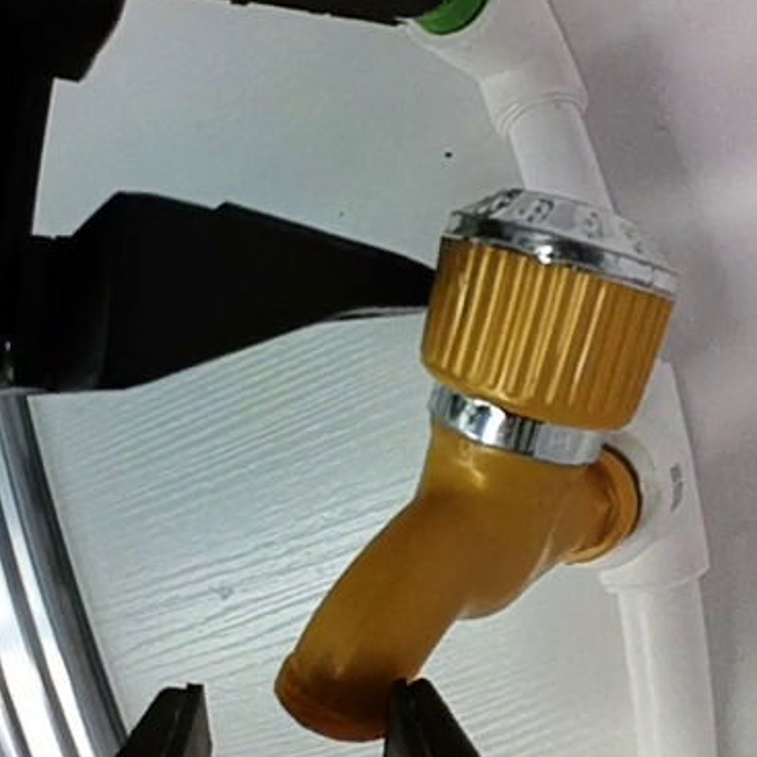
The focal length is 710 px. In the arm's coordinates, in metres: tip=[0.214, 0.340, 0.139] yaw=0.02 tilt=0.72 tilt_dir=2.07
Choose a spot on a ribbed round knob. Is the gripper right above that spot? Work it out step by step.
Ribbed round knob: pixel (551, 298)
Spot straight below the gripper: (308, 707)
Offset right in the picture: about 0.035 m
Offset up in the picture: about 0.056 m
Picture right, in the arm's axes = (cos(yaw), sin(yaw)) = (cos(0.02), sin(0.02)) = (1.000, 0.020)
Picture up, in the arm's axes = (-sin(yaw), cos(yaw)) = (-0.020, 1.000)
Move = offset right * picture right + offset up * picture up = 0.035 * (1.000, 0.020) + 0.056 * (-0.020, 1.000) = (0.034, 0.057) m
New position = tip + move = (0.214, 0.340) + (0.034, 0.057) = (0.248, 0.397) m
Distance to move = sqrt(0.034^2 + 0.057^2) = 0.066 m
Lined up (within 0.02 m)? 0.066 >= 0.02, so no
